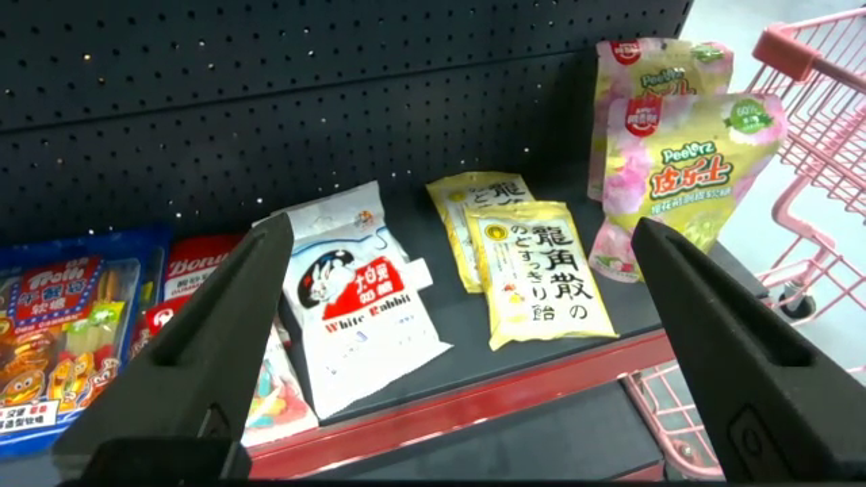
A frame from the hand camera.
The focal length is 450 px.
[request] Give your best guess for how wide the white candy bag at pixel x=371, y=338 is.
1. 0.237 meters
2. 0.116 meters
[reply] 2
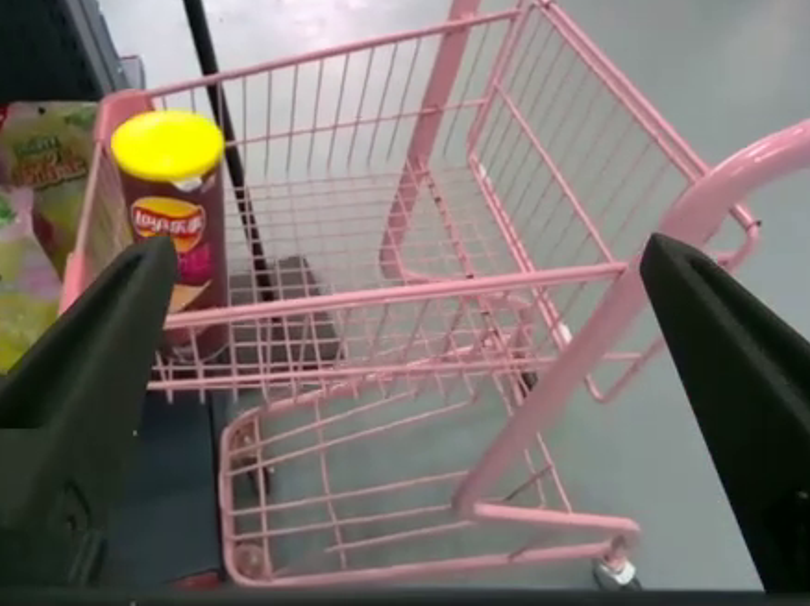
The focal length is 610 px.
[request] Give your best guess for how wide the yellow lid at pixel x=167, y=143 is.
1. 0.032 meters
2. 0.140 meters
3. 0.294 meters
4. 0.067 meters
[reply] 4
